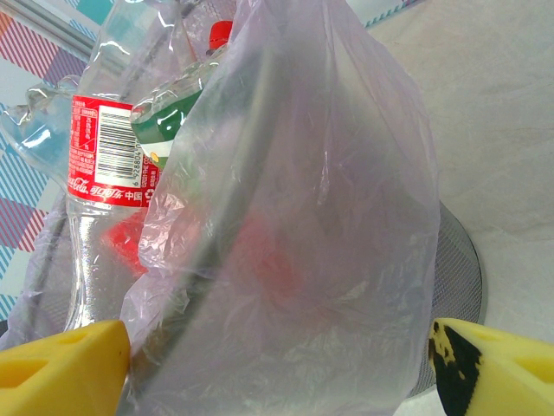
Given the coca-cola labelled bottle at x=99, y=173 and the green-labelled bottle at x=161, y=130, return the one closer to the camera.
green-labelled bottle
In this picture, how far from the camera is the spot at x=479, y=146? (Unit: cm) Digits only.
33.4
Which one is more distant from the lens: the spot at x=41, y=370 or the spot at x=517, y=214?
spot at x=517, y=214
